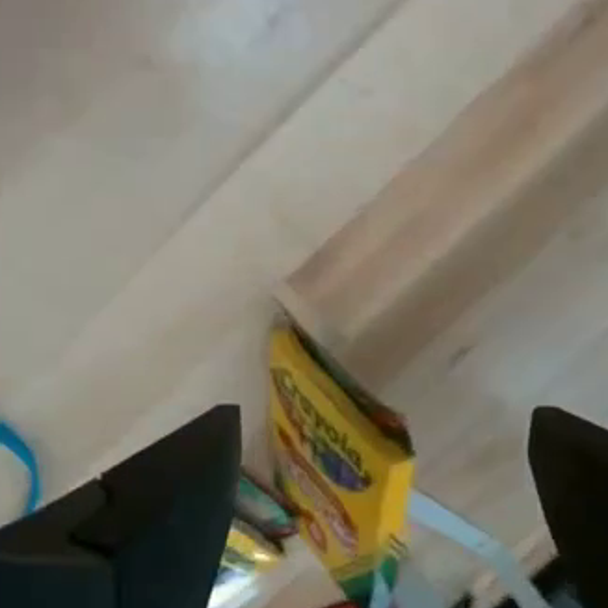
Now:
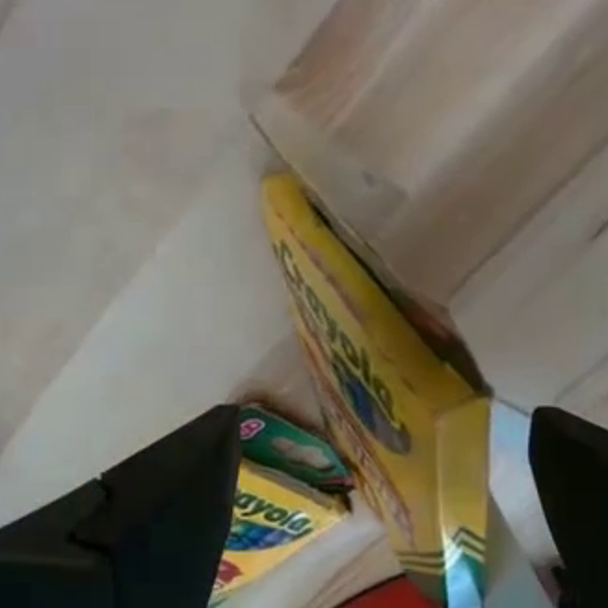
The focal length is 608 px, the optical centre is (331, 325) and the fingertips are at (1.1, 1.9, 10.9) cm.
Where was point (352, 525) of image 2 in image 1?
[286, 566]
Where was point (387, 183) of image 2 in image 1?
[337, 332]
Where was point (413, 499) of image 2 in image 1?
[362, 520]
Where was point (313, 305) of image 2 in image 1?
[304, 406]
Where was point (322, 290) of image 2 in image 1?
[315, 397]
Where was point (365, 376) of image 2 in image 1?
[341, 448]
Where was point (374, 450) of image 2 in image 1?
[334, 493]
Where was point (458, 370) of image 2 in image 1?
[398, 443]
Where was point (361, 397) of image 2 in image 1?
[332, 461]
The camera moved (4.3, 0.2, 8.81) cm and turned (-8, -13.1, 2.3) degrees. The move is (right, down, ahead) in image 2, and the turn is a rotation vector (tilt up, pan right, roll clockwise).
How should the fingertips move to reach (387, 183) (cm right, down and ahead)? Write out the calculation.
In image 1: (337, 332)
Lens distortion: small
With the camera's turn undone = (337, 332) rotated by (8, 13.1, -2.3) degrees = (478, 242)
Parallax in x = 478 − 387 = 91 px
Pixels from centre = 478 − 331 = 147 px
Depth = (focal length × move right − pixels from centre × move ahead) ÷ parallax = (608 × 4.3 − 147 × 8.81) ÷ 91 = (2614.4 − 1295.07) ÷ 91 = 1319.33 ÷ 91 = 14.5 cm
Right of the camera = (x − centre x) × depth ÷ focal length = (387 − 331) × 14.5 ÷ 608 = 1.3 cm
Down from the camera = (y − centre y) × depth ÷ focal length = (183 − 325) × 14.5 ÷ 608 = -3.4 cm
Offset = (right, down, depth) − fingertips = (1.3, -3.4, 14.5) − (1.1, 1.9, 10.9) = (0.2, -5.3, 3.6) cm
Between the fingers? no
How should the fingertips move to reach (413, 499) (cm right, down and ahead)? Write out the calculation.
In image 1: (362, 520)
Lens distortion: small
With the camera's turn undone = (362, 520) rotated by (8, 13.1, -2.3) degrees = (508, 431)
Parallax in x = 508 − 413 = 95 px
Pixels from centre = 508 − 331 = 177 px
Depth = (focal length × move right − pixels from centre × move ahead) ÷ parallax = (608 × 4.3 − 177 × 8.81) ÷ 95 = (2614.4 − 1559.37) ÷ 95 = 1055.03 ÷ 95 = 11.1 cm
Right of the camera = (x − centre x) × depth ÷ focal length = (413 − 331) × 11.1 ÷ 608 = 1.5 cm
Down from the camera = (y − centre y) × depth ÷ focal length = (499 − 325) × 11.1 ÷ 608 = 3.2 cm
Offset = (right, down, depth) − fingertips = (1.5, 3.2, 11.1) − (1.1, 1.9, 10.9) = (0.4, 1.3, 0.2) cm
Between the fingers? maybe
